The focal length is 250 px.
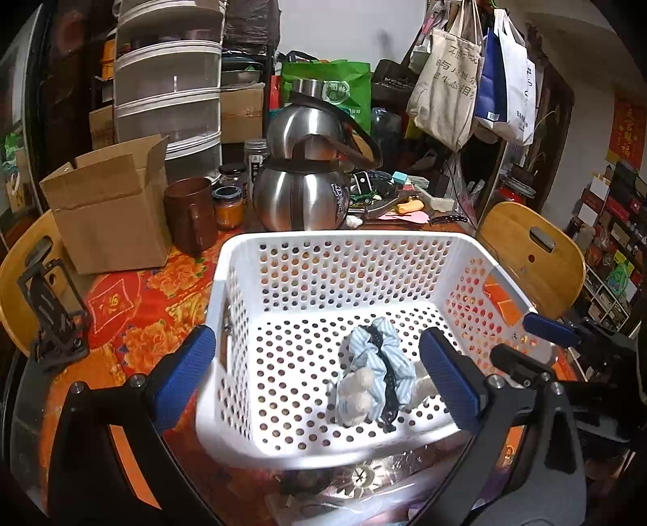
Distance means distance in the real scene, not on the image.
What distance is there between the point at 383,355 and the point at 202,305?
0.806 feet

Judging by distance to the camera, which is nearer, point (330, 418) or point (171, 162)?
point (330, 418)

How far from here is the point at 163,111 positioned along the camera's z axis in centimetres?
32.7

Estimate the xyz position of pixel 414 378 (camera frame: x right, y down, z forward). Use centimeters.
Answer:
(9.2, 11.5, 20.1)

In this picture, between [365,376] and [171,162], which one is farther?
[171,162]

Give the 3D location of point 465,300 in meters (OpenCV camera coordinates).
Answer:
(0.201, 0.060, 0.291)

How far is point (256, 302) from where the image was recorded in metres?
0.288

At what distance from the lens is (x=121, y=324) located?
263mm

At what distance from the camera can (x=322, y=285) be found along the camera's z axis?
302 mm

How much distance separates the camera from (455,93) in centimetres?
55.8

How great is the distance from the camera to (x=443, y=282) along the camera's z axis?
32.2cm

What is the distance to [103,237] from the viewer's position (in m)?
0.289

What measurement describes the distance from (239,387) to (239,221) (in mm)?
343

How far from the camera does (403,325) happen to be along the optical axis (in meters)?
0.310

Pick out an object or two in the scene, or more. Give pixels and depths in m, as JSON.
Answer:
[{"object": "white basket", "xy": [339, 239], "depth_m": 0.266}]

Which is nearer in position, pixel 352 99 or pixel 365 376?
pixel 365 376

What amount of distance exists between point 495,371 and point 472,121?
29.08 inches

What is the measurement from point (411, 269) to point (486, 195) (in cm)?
75.7
